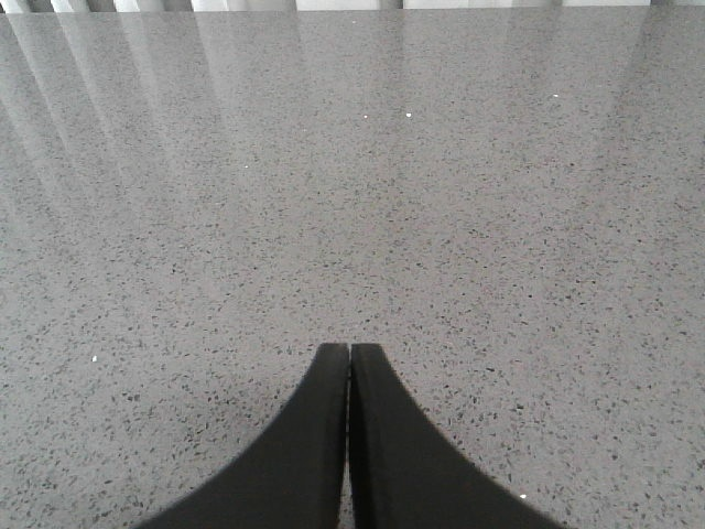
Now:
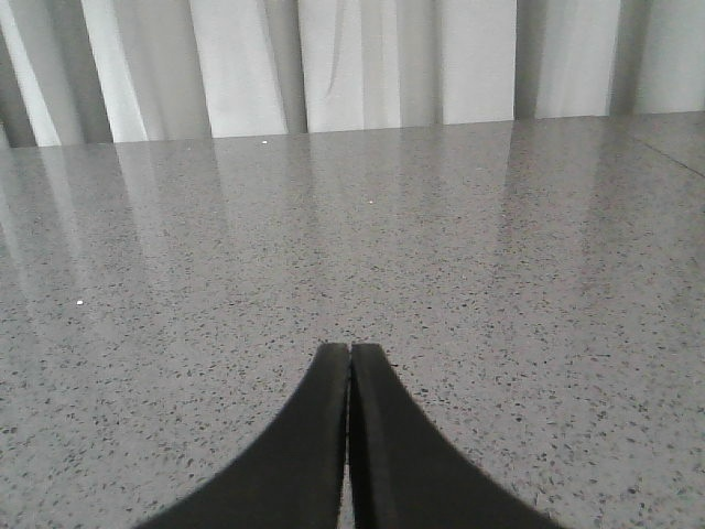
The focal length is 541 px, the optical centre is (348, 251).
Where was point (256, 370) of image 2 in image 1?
hidden
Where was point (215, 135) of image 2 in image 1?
[300, 6]
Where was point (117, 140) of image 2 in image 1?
[196, 9]
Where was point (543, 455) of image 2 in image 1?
[635, 505]
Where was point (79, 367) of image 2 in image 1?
[188, 329]
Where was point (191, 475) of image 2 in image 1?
hidden
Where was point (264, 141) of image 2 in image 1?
[354, 21]
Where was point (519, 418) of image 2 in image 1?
[615, 455]
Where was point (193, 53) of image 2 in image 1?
out of view
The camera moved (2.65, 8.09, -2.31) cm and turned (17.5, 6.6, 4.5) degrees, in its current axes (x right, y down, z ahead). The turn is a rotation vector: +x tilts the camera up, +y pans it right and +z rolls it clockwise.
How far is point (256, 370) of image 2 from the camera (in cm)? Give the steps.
In image 1: hidden, so can't triangulate
Depth by eye ≈ 28.6 cm
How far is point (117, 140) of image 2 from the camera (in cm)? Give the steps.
In image 1: (196, 9)
Lens distortion: small
Corrected for the turn = (196, 9) rotated by (-17.5, -6.6, -4.5) degrees = (130, 197)
Parallax in y = 197 − 140 = 57 px
Pixels from centre = 197 − 251 = -54 px
Depth = (focal length × move down − pixels from centre × move ahead) ÷ parallax = (541 × 8.09 − (-54) × (-2.31)) ÷ 57 = (4376.69 − 124.74) ÷ 57 = 4251.95 ÷ 57 = 74.6 cm
